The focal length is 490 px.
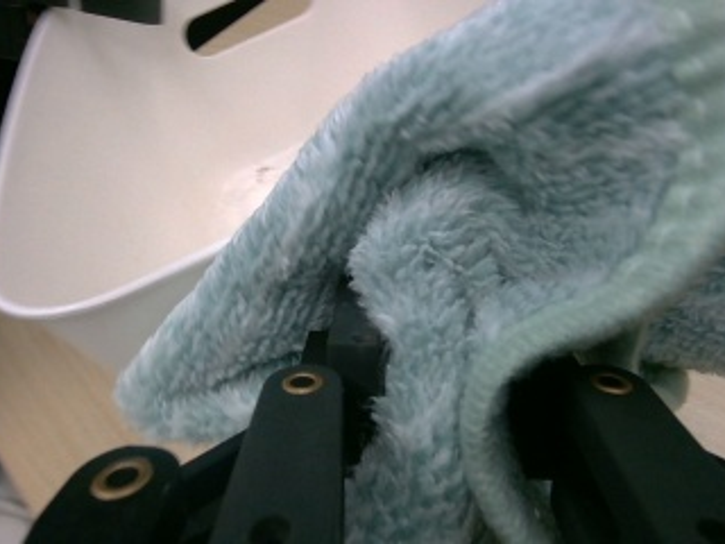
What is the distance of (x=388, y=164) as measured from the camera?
2.79 inches

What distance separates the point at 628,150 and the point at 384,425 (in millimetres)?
52

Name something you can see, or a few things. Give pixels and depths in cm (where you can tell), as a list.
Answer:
- tub (132, 205)
- cloth (538, 205): 6.9 cm

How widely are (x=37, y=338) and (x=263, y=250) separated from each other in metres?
0.31

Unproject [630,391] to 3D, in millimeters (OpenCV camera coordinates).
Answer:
(38, 17, 67)

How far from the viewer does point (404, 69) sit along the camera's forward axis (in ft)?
0.22

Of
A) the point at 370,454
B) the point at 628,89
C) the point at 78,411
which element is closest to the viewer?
the point at 628,89

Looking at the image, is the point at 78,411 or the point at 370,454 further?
the point at 78,411

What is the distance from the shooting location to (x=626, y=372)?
0.232ft

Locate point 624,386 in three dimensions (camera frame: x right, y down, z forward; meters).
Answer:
(0.037, 0.016, 0.069)

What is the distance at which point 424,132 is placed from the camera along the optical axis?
0.220 ft

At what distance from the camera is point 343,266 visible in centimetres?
8.3

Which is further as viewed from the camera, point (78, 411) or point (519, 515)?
point (78, 411)

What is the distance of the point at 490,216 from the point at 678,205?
0.94 inches

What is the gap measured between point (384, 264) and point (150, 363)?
0.05 meters

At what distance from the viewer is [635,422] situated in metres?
0.06

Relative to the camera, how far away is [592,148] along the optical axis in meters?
0.06

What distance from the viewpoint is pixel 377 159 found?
70mm
